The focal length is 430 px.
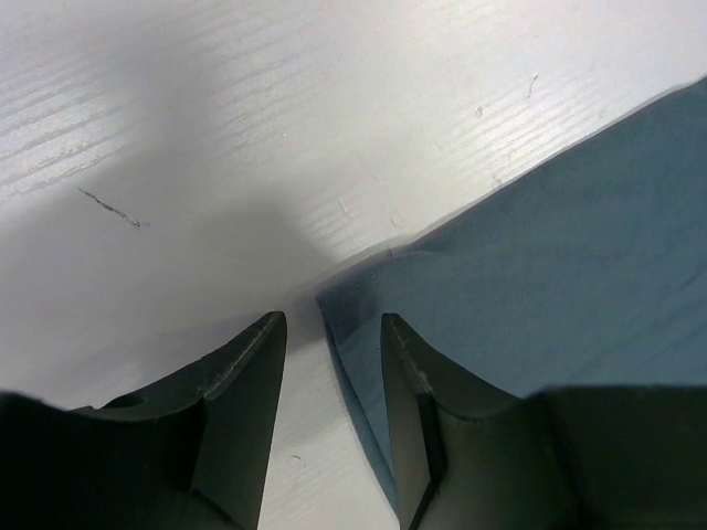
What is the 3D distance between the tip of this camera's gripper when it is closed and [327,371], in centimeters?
2.5

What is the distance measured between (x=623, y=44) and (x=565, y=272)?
0.304 ft

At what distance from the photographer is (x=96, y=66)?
0.107 metres

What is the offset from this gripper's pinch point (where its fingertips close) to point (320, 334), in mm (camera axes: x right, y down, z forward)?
(-5, 6, 8)

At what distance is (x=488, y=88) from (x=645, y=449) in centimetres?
14.4

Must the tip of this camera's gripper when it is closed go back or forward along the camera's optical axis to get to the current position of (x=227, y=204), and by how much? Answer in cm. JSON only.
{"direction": "back", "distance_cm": 1.9}

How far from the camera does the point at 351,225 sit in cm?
14.8

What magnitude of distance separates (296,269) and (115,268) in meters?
0.054

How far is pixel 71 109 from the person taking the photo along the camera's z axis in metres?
0.108

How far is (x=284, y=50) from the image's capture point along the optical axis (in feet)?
0.400

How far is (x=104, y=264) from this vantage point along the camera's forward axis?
123 millimetres

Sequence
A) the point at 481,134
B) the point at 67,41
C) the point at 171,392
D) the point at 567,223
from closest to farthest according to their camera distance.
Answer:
the point at 171,392 < the point at 67,41 < the point at 481,134 < the point at 567,223

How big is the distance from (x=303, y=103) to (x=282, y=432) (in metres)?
0.118

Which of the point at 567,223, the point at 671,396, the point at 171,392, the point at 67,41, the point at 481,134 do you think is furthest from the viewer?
the point at 567,223

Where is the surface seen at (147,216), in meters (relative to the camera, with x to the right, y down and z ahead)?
(-0.058, -0.016, 0.123)

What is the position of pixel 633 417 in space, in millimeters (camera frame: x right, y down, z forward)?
(22, 11, 33)

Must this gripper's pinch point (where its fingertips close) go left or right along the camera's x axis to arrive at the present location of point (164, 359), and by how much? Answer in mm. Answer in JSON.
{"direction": "left", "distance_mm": 54}

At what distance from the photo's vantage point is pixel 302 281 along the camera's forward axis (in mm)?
147

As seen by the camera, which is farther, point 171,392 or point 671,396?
point 171,392

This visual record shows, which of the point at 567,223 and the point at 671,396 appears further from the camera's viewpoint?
the point at 567,223

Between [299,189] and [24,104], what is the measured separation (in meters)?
0.073

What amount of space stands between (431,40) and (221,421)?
0.417 ft

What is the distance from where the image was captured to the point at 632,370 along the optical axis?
23.8 centimetres

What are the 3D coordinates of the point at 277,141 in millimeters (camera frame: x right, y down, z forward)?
(-21, -39, 129)

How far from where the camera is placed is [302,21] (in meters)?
0.121

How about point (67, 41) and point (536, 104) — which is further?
point (536, 104)

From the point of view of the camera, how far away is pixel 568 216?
182mm
